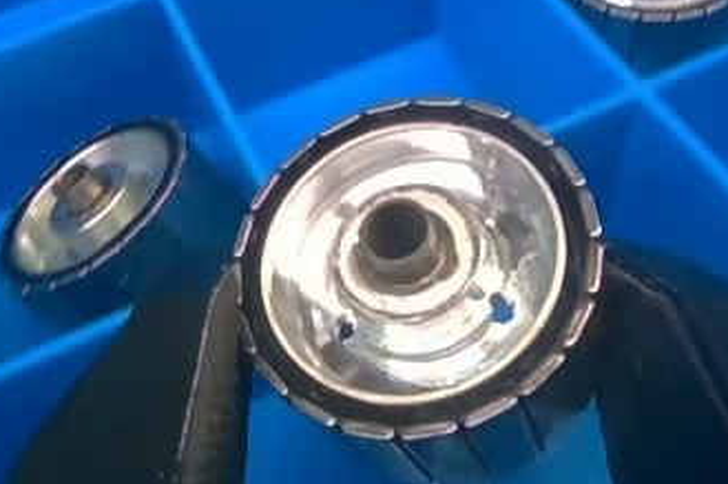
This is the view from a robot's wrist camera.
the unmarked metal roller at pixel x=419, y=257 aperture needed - 1.6 inches.
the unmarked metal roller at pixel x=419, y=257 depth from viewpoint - 3.6 inches.
